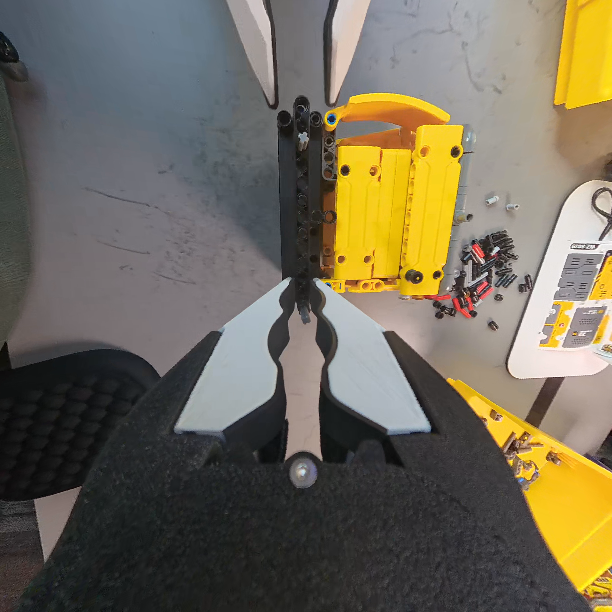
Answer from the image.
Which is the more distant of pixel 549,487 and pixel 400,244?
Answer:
The farther one is pixel 549,487.
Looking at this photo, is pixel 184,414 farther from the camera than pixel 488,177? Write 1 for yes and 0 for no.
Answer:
0
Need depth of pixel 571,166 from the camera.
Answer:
Estimated at 10 in.
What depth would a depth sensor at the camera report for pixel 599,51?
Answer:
Around 7 in.
